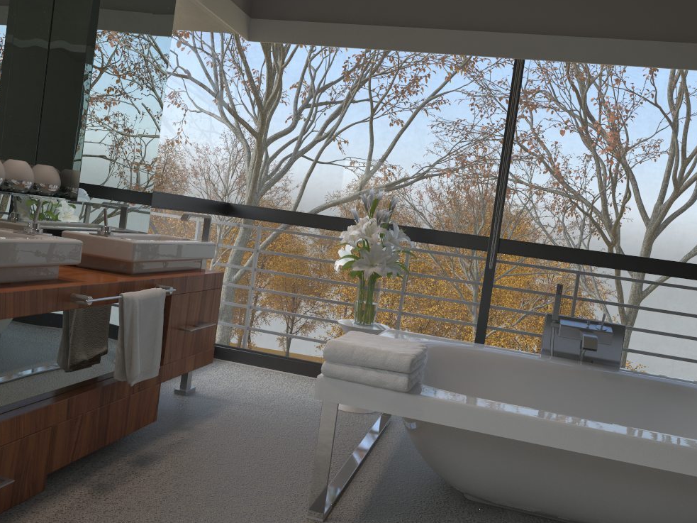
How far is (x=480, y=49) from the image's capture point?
3.85 meters

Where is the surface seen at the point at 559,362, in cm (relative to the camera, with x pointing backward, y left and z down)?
(-314, -105, 50)

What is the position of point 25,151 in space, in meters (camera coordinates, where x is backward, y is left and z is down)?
(-2.76, 1.42, -0.48)

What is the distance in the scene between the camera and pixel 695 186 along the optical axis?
1608 cm

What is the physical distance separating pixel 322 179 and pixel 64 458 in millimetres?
4541

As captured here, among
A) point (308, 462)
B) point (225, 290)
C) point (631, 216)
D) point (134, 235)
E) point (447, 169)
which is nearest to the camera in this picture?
point (308, 462)

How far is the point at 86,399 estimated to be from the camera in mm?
2318

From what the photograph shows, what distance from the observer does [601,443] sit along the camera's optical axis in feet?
6.48

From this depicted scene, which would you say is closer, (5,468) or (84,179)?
(5,468)

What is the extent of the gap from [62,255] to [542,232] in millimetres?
4269

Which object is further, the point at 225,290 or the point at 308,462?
the point at 225,290

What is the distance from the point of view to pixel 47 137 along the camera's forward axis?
9.22 ft

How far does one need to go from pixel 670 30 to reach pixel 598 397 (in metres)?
2.17

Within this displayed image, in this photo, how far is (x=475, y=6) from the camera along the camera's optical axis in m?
3.87

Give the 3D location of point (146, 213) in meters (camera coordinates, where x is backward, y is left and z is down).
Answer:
(-3.35, 1.07, -0.26)

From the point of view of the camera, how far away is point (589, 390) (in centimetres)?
304

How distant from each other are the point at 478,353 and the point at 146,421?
1.62 metres

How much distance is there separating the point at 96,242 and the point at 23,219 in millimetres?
286

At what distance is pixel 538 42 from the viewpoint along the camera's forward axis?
3.77m

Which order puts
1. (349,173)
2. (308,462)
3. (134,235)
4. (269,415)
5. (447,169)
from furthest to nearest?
(447,169)
(349,173)
(269,415)
(134,235)
(308,462)

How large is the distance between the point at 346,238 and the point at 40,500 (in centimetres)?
194

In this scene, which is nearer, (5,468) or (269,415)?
(5,468)

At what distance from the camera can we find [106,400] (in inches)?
96.0
